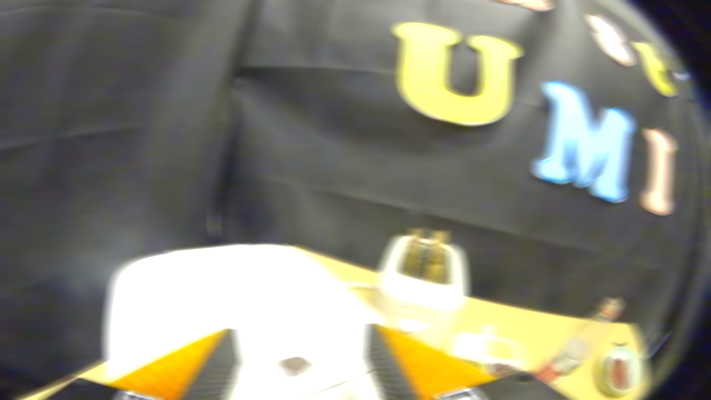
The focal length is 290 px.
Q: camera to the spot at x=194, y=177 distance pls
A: 0.618 m
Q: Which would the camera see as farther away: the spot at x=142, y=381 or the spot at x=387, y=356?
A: The spot at x=387, y=356
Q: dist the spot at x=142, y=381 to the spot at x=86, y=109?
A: 0.553 m
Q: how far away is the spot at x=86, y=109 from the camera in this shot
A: 0.314 m
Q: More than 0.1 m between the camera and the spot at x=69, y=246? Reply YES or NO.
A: YES
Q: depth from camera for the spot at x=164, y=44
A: 0.425 m
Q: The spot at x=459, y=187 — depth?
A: 0.602 m
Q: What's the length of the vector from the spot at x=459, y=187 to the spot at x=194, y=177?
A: 0.633 m
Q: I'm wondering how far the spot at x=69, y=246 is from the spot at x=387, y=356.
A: 0.602 m
